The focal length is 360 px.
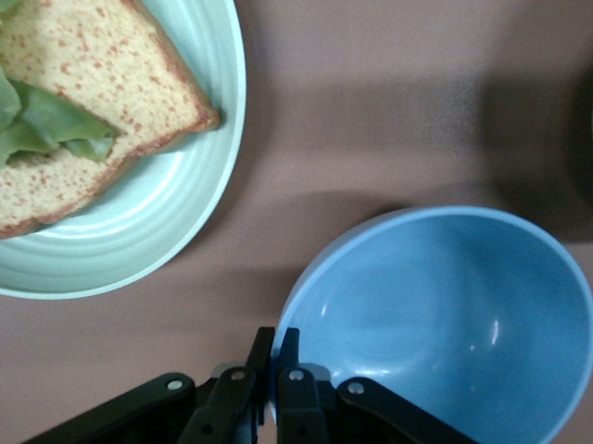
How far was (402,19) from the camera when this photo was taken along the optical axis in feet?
0.52

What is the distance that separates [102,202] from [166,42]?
0.08 metres

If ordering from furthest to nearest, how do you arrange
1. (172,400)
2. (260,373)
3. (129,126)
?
(129,126), (260,373), (172,400)

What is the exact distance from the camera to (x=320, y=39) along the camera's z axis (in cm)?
16.2

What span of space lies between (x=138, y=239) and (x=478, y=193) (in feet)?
0.56

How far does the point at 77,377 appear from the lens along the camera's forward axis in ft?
0.71

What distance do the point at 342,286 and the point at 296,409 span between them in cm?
9.3

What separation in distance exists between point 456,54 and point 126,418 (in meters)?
0.19

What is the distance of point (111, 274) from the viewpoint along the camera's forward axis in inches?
6.80

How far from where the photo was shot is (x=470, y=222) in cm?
15.2

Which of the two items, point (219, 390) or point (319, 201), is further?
point (319, 201)

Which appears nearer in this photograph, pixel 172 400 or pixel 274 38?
pixel 172 400

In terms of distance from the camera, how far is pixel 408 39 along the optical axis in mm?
162

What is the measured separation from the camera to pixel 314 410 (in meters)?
0.09

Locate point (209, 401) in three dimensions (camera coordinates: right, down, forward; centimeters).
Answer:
(-2.5, 4.9, 9.8)

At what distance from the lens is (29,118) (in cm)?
14.1

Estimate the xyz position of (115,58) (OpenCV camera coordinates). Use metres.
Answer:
(-0.074, -0.067, 0.143)

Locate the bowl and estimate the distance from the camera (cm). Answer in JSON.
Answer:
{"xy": [445, 314], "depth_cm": 18.5}
